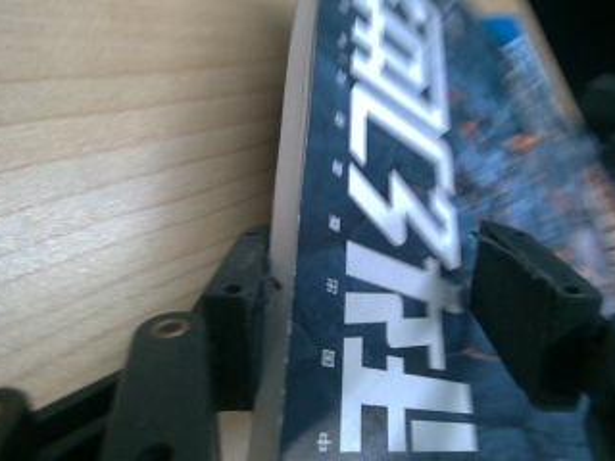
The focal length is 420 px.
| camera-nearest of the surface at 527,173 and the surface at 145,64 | surface at 145,64 |
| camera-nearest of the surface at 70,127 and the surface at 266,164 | surface at 70,127 |
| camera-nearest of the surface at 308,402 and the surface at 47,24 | surface at 308,402 |
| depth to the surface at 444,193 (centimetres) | 14.8 |
